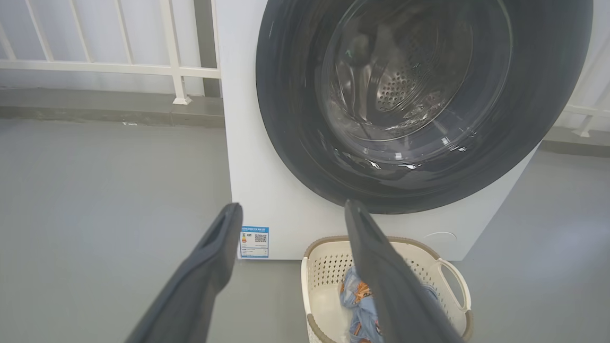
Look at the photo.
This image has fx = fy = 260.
Guess how far the spot at [271, 166] is from the lens. Give it in centimeters. Digits only.

47

Along the viewing direction, how far away is the spot at [583, 179] in centimeters? Digits only.

112

Is the spot at [430, 115] more remote from the camera than the spot at [259, 22]? Answer yes or no.

Yes

